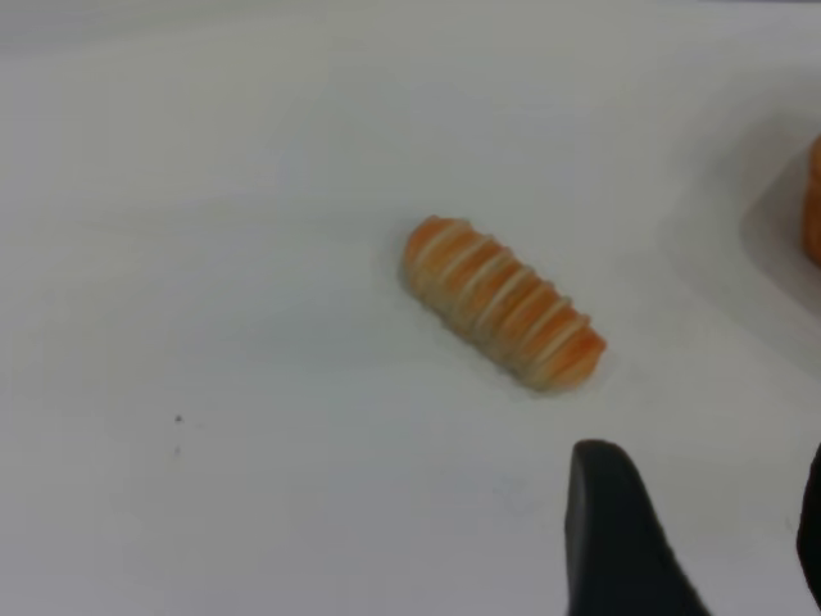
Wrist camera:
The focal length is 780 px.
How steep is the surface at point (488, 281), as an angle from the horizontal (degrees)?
6 deg

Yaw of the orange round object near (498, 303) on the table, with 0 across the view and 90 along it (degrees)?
44 deg

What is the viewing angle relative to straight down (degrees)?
27 deg

